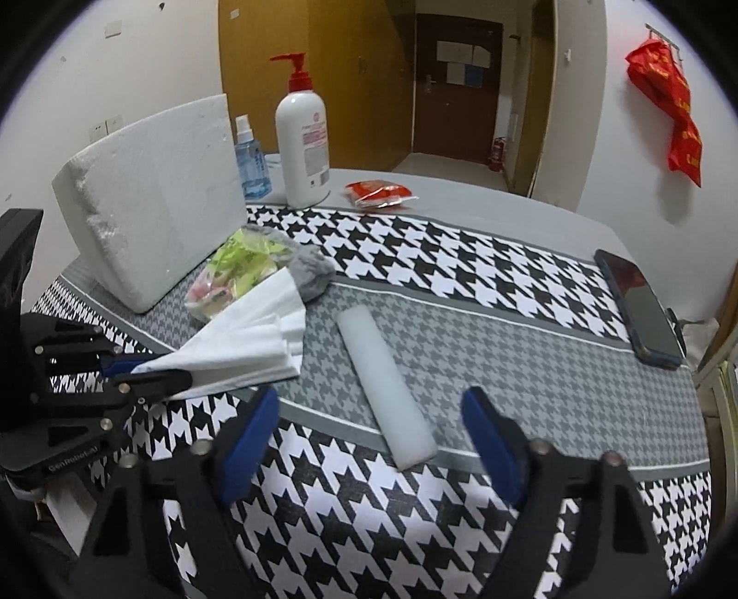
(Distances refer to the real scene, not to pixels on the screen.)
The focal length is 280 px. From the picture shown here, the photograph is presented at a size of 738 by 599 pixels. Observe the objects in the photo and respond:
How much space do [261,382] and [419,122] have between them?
383.2cm

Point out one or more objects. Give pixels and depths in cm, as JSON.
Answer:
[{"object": "pale translucent foam strip", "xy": [385, 387], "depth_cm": 14.6}]

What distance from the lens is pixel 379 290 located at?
21.5 centimetres

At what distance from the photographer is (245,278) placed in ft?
0.640

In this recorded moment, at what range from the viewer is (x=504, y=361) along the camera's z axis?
0.167 m

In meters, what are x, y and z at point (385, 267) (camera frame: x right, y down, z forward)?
(0.013, -0.038, 0.236)

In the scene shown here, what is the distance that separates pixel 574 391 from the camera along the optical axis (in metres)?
0.146

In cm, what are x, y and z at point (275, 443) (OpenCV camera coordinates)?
(-5.0, 6.9, 13.3)

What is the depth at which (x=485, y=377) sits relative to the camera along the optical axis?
159 millimetres

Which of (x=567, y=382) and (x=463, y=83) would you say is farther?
(x=463, y=83)

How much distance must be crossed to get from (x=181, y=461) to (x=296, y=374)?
4.10 inches

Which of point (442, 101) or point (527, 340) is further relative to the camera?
point (442, 101)

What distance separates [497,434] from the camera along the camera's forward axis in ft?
0.251

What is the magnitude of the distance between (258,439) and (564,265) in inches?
12.09

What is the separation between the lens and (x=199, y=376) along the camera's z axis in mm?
150

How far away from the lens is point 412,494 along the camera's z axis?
0.374 feet

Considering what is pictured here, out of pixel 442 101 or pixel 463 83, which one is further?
pixel 442 101

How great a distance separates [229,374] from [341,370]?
0.069m
